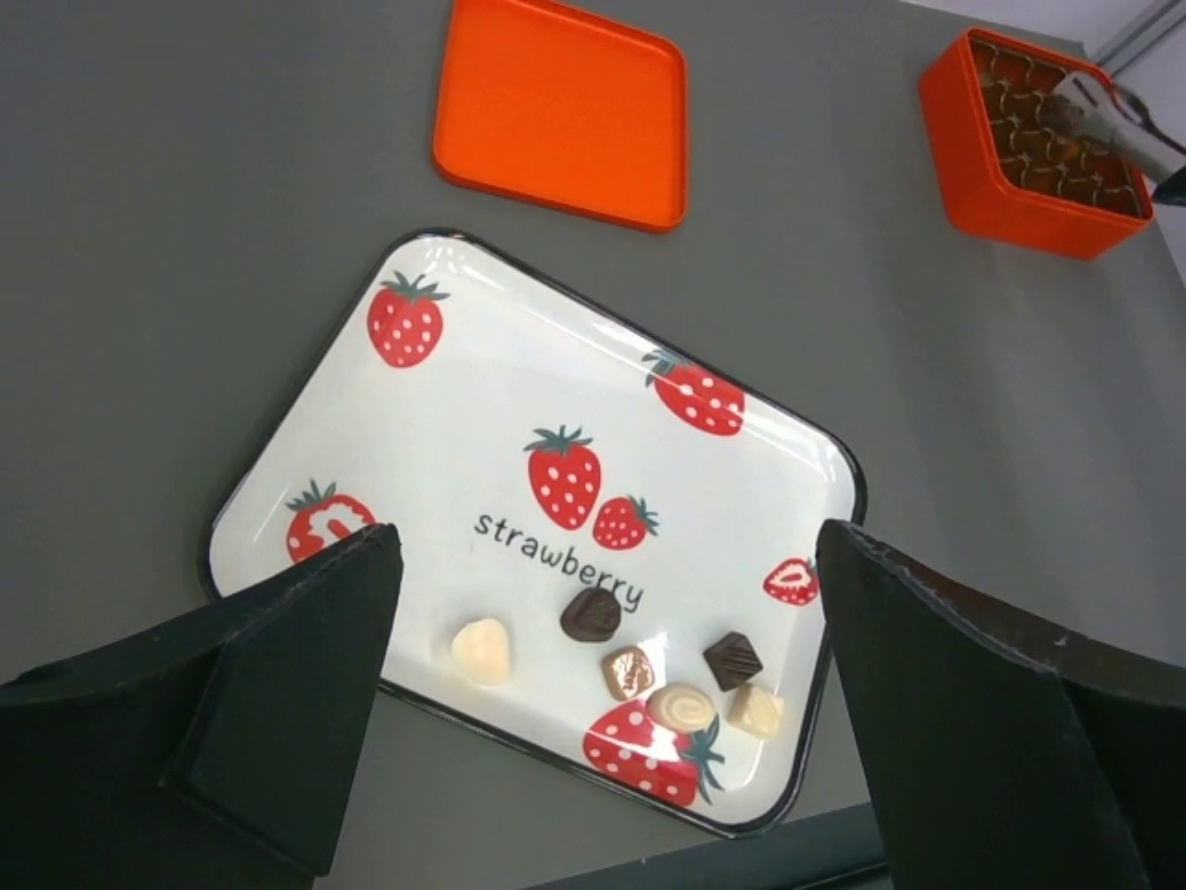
Prompt: Is the width of the cream swirl seen at x=681, y=705 small enough for fingers that open to 8 cm? Write 1 for yes and 0 for no.
Response: 1

Prompt: Would the dark diamond seen at x=732, y=657 be narrow enough for fingers opened to 6 cm? Write 1 for yes and 0 for no.
Response: 1

Prompt: Is the cream cube seen at x=755, y=709 too wide relative to a 4 cm gripper opening? Write 1 for yes and 0 for no.
Response: 0

